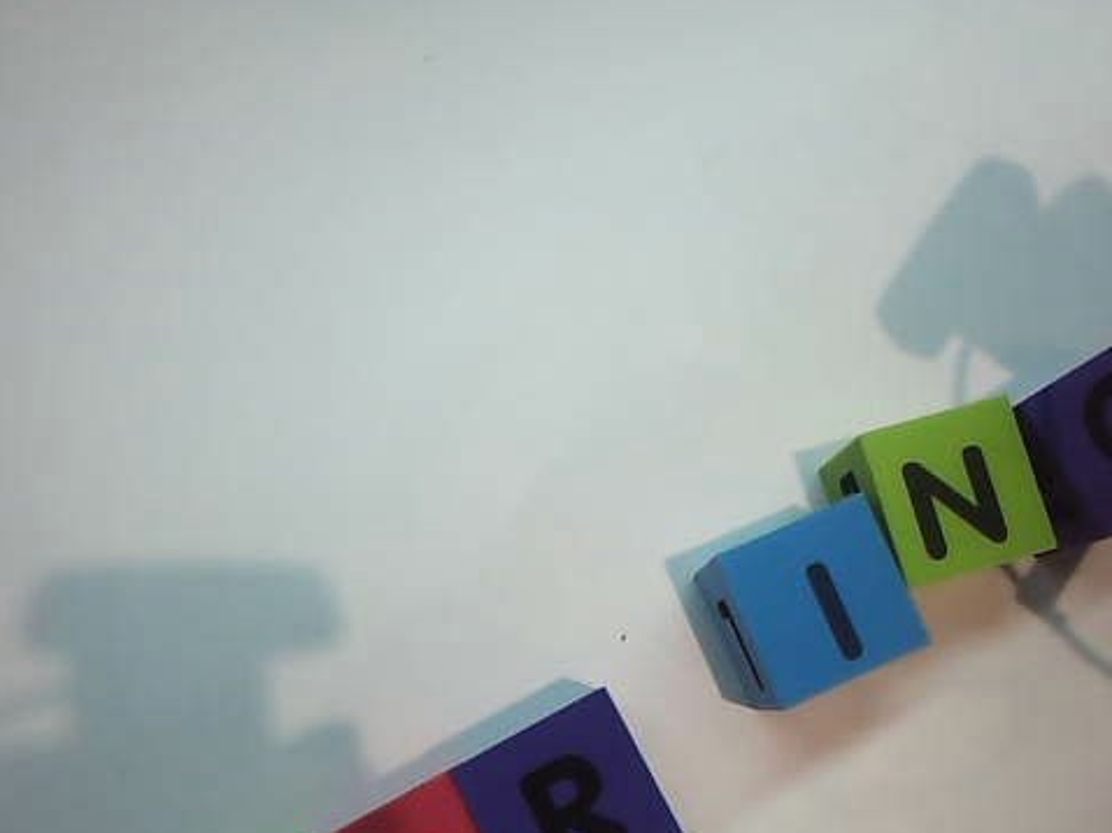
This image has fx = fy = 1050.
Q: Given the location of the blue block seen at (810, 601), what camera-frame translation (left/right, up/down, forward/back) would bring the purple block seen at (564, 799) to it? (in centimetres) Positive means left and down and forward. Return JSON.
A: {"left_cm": -7.3, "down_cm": -5.6, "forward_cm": 1.4}
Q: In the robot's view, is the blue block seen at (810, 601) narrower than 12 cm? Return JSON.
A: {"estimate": true}
